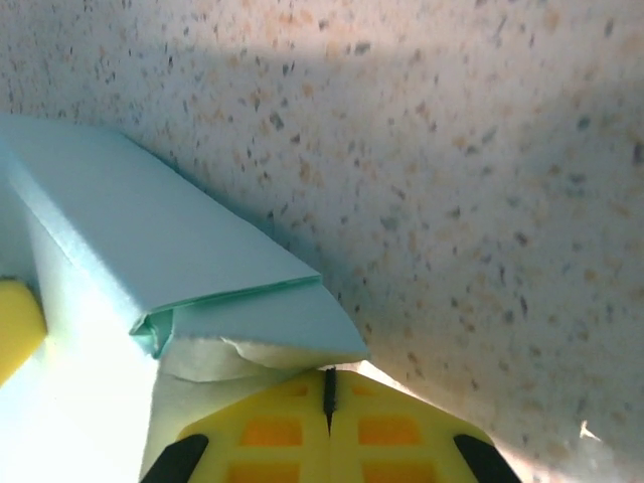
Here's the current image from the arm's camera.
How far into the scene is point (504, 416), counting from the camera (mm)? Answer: Close to 85 millimeters.
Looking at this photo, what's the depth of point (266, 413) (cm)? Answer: Around 7.1 centimeters.
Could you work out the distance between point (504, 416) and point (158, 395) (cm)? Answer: Roughly 7.3 centimeters.
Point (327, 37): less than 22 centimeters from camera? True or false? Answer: true
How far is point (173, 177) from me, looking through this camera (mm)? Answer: Roughly 113 millimeters from the viewpoint.
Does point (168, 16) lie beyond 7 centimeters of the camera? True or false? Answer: true
